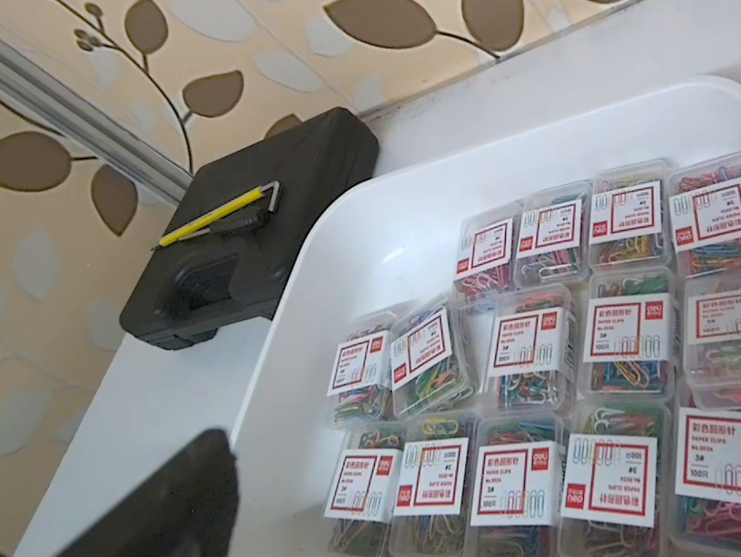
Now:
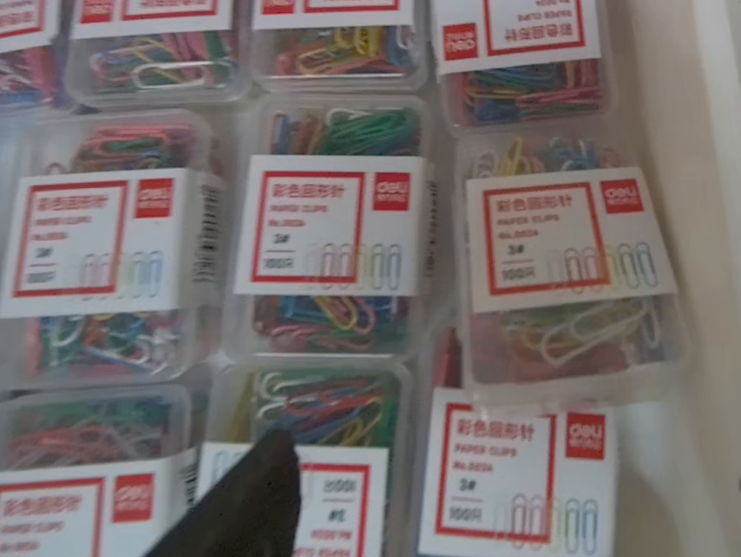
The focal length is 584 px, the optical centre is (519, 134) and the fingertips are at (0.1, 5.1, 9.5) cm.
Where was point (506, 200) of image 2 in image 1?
[707, 303]
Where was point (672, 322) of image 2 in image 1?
out of view
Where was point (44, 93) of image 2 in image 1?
[503, 285]
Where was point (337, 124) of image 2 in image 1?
[627, 286]
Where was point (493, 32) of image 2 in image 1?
[700, 229]
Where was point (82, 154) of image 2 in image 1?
[518, 309]
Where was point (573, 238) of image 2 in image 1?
out of view
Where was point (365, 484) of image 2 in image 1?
[646, 455]
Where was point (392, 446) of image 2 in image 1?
[660, 438]
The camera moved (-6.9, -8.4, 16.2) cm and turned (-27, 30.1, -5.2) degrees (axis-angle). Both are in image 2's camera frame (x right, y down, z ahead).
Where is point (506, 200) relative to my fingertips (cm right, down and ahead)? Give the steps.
Match in image 1: (707, 303)
Lens distortion: small, but non-square pixels can throw off triangulation
Depth ≈ 16.2 cm
Right of the camera = (x - centre x) * depth / focal length = (506 - 519) * 16.2 / 584 = -0.4 cm
Down from the camera = (y - centre y) * depth / focal length = (200 - 134) * 16.2 / 584 = 1.8 cm
From the fingertips = (right, down, depth) - fingertips = (-0.4, 1.8, 16.2) - (0.1, 5.1, 9.5) = (-0.5, -3.3, 6.7) cm
Between the fingers? no
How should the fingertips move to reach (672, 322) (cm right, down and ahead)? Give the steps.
Match in image 1: out of view, so can't triangulate
Depth ≈ 15.0 cm
Right of the camera ≈ 3.9 cm
Down from the camera ≈ 4.5 cm
From the fingertips = (right, down, depth) - fingertips = (3.9, 4.5, 15.0) - (0.1, 5.1, 9.5) = (3.8, -0.6, 5.5) cm
Between the fingers? no
